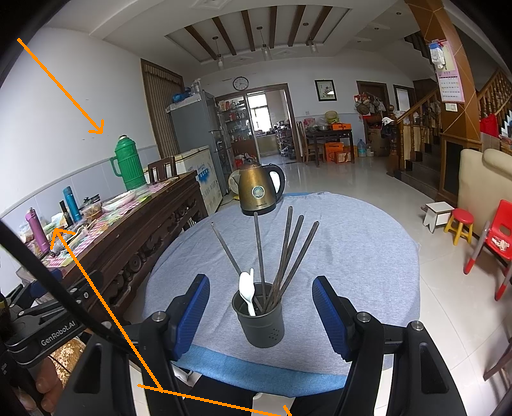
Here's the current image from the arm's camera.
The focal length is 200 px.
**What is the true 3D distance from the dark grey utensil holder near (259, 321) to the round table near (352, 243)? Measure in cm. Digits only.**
39.0

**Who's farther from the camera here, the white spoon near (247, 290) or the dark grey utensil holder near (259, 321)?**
white spoon

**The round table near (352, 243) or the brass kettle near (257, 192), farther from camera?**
brass kettle

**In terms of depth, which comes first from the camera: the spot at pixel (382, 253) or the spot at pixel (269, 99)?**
spot at pixel (382, 253)

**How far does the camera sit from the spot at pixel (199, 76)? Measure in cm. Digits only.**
395.0

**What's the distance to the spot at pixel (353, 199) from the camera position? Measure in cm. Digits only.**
76.3

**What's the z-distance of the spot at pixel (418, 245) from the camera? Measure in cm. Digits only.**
44.4

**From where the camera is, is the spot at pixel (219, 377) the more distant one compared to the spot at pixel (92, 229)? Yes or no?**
No

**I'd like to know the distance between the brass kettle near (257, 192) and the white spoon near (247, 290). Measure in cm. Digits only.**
56.0

